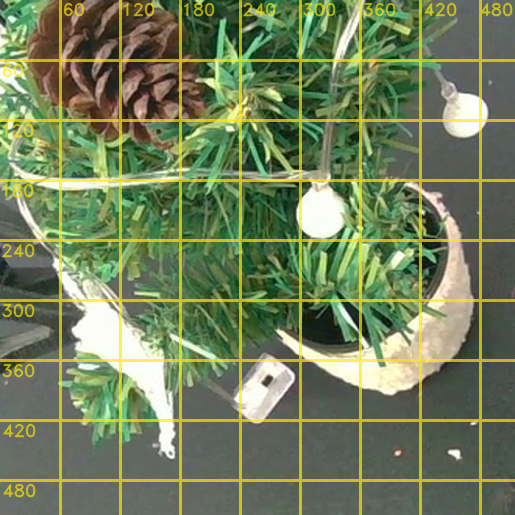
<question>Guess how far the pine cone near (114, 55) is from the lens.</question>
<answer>14.3 centimetres</answer>
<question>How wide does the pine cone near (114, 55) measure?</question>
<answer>4.5 centimetres</answer>
